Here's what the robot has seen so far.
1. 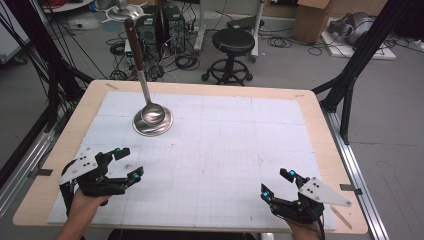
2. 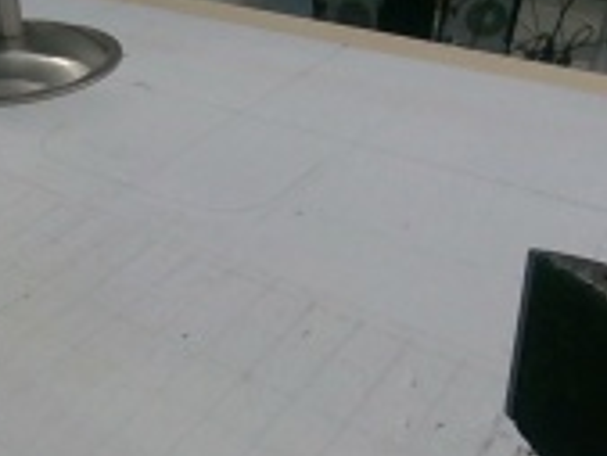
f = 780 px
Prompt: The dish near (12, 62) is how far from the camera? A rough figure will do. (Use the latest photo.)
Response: 0.49 m

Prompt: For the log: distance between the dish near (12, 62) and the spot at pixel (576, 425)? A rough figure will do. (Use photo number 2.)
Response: 0.47 m

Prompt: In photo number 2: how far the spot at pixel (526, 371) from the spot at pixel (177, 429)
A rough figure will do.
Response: 0.16 m

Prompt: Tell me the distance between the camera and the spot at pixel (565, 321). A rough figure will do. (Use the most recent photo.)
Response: 0.10 m

